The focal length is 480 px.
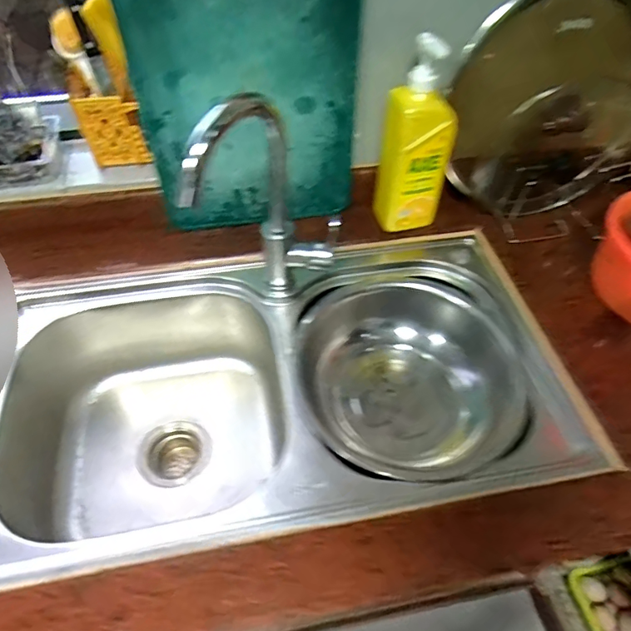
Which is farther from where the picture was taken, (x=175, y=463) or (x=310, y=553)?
(x=175, y=463)

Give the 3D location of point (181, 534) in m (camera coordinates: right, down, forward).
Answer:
(-0.146, 0.240, 0.522)

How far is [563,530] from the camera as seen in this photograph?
507 mm

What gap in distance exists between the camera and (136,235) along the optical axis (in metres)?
0.80

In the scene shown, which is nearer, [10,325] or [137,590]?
[137,590]

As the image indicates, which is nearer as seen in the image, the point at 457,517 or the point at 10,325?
the point at 457,517

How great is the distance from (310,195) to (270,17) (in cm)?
27.3

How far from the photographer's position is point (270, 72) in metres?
0.64

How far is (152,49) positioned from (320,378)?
0.48m

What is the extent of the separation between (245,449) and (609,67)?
0.85 meters

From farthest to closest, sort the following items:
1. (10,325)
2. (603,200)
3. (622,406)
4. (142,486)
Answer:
(10,325), (603,200), (142,486), (622,406)

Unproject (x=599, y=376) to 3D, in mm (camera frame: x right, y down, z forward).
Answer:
(381, 82, 640)

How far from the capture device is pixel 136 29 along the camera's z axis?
1.883ft

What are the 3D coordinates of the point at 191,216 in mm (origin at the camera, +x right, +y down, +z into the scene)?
(-205, -165, 792)

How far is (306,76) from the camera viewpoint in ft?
2.13

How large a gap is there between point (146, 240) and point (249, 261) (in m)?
0.19

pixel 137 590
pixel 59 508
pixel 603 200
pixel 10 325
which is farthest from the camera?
pixel 10 325

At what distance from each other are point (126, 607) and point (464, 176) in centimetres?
75.7

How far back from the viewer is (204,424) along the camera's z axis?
2.737 feet

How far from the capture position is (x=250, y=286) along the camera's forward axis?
2.475ft

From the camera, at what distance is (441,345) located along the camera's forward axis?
769 millimetres

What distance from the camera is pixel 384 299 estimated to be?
0.80m

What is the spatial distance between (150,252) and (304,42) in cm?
41.5
